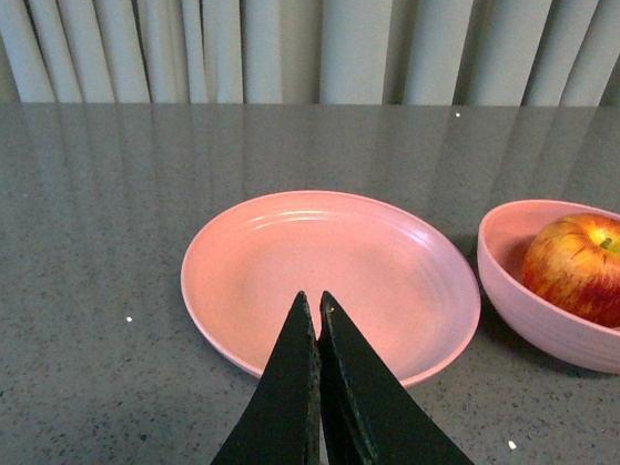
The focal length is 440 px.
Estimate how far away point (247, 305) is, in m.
0.298
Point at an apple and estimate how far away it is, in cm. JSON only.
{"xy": [576, 265], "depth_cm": 25.7}
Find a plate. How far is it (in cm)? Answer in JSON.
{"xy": [353, 260], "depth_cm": 34.0}
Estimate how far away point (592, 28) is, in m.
0.607
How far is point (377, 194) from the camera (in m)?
0.445
